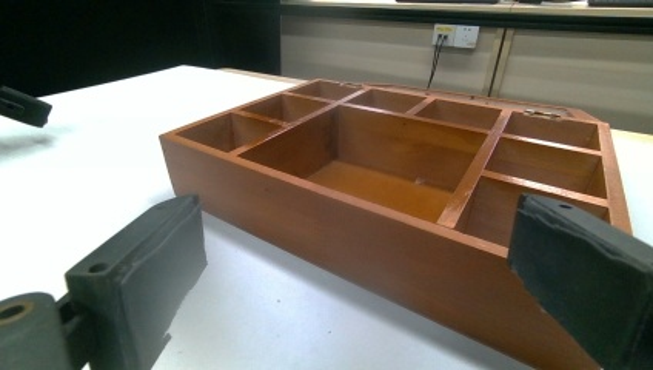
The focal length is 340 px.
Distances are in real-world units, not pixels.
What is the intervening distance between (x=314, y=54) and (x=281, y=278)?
164.7cm

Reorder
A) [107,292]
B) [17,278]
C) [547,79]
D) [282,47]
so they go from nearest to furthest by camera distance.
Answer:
[107,292] → [17,278] → [547,79] → [282,47]

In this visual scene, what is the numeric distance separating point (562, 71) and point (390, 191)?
1371 millimetres

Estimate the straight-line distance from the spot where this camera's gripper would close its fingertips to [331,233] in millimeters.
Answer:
62

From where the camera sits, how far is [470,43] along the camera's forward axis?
1334 mm

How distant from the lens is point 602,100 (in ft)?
4.02

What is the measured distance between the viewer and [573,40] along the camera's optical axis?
119.4cm

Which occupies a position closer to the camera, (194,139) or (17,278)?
(17,278)

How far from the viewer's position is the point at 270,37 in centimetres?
148.9

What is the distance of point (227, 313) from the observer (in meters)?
0.16

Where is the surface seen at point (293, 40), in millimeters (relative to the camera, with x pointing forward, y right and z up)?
(1694, -165, 729)

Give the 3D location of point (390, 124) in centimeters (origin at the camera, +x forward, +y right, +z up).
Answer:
(26.3, 5.1, 4.7)

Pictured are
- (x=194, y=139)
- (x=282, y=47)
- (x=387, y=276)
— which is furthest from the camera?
(x=282, y=47)

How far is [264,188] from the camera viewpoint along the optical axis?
186 mm

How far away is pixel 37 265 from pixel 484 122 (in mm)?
330

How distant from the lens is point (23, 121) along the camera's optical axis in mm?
318

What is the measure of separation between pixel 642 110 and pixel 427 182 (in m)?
1.42

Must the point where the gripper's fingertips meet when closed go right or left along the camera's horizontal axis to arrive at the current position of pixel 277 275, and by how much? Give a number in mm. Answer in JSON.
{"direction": "left", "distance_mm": 35}

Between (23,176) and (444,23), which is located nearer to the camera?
(23,176)

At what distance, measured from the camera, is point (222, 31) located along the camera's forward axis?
122.7 cm

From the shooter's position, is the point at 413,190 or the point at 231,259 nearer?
the point at 231,259

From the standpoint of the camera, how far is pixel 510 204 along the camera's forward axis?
17.6cm

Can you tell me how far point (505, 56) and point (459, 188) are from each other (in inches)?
55.35

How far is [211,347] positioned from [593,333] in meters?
0.14

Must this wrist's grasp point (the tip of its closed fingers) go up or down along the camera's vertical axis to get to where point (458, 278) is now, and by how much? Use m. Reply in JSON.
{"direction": "down", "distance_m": 0.033}

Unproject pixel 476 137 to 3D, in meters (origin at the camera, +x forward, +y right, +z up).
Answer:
(0.232, 0.105, 0.032)

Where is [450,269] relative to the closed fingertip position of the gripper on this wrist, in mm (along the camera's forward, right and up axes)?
(28, 43, -29)
